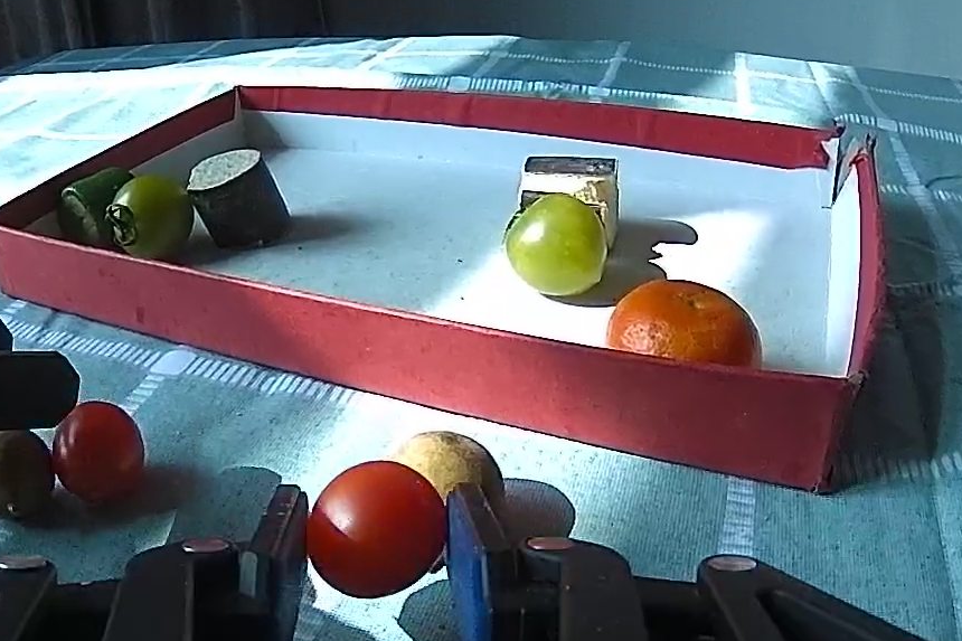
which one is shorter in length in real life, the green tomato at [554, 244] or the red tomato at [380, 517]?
the red tomato
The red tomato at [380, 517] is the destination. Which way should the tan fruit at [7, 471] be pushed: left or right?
right
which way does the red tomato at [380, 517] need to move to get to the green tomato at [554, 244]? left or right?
right
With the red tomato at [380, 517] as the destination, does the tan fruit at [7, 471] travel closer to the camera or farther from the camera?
closer
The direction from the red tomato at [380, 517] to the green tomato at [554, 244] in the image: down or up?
up
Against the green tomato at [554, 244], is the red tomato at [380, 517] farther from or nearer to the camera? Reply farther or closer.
closer
